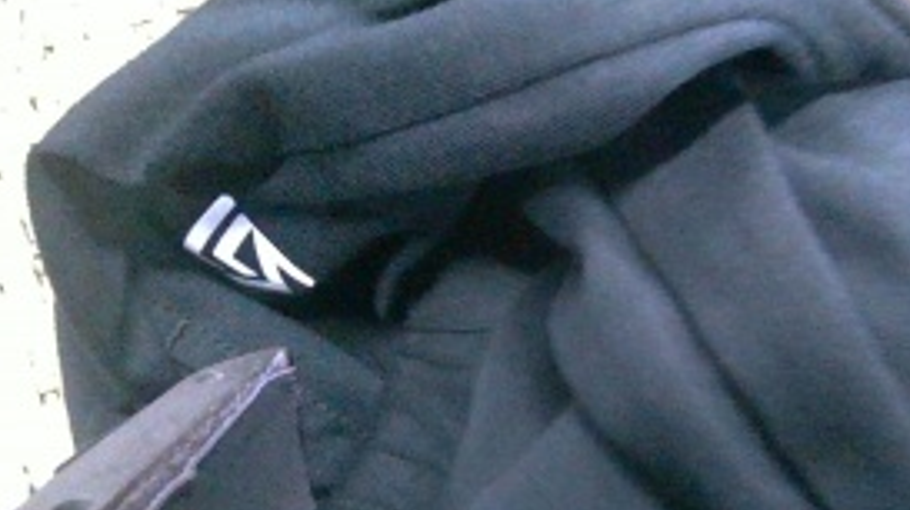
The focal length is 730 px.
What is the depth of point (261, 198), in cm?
9.0
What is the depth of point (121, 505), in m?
0.058
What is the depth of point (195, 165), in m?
0.088
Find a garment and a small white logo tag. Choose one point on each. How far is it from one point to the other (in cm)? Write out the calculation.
Garment: pixel (591, 171), depth: about 7.7 cm
Small white logo tag: pixel (221, 231), depth: about 9.3 cm
Difference across the image: about 4.7 cm
Depth difference = 9.3 - 7.7 = 1.6 cm
Total distance = sqrt(difference across the image^2 + depth difference^2) = sqrt(4.7^2 + 1.6^2) = 5.0 cm
